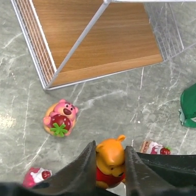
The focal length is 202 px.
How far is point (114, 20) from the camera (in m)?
0.437
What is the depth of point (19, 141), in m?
0.324
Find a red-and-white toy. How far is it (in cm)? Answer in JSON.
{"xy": [155, 148], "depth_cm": 41.2}
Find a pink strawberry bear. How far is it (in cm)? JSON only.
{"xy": [60, 118], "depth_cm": 31.2}
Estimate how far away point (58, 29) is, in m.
0.368
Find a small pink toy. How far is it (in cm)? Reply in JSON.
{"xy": [35, 176], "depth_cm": 27.8}
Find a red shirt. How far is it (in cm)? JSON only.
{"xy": [104, 177], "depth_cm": 15.0}
